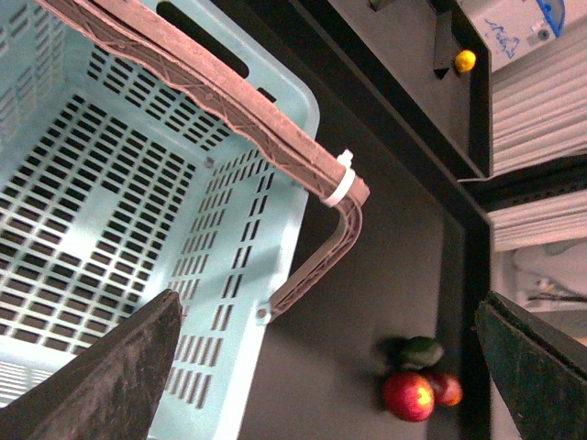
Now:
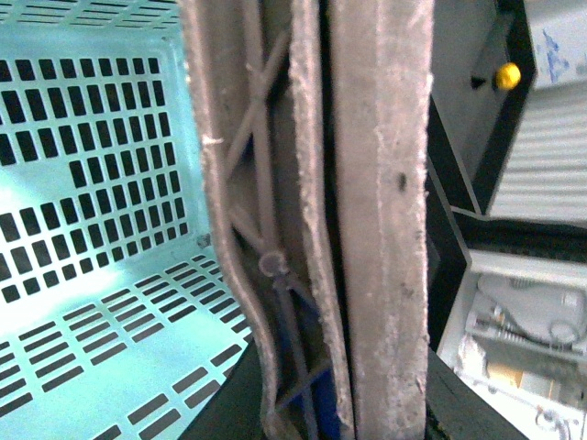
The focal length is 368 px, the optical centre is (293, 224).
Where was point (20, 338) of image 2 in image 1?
hidden
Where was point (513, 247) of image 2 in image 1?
[524, 195]
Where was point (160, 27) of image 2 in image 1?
hidden
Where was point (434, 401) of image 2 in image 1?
on the gripper
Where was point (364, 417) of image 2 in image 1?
moved
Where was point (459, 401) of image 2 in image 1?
on the gripper
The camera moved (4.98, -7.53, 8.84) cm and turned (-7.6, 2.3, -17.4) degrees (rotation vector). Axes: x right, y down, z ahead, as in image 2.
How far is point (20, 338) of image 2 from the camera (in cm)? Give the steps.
Match in image 1: hidden, so can't triangulate
Estimated depth ~ 27.4 cm
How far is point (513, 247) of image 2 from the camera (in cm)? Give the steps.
Match in image 1: (524, 195)
Lens distortion: small
Without the rotation = (524, 195) rotated by (7.6, -2.3, 17.4) degrees = (511, 215)
Disparity in y = 215 - 247 = -32 px
Pixels from centre = 215 - 224 = -9 px
Depth = (focal length * move down - pixels from centre * move ahead) / disparity = (368 * (-7.53) - (-9) * 8.84) / (-32) = (-2771.04 - (-79.56)) / (-32) = -2691.48 / (-32) = 84.1 cm
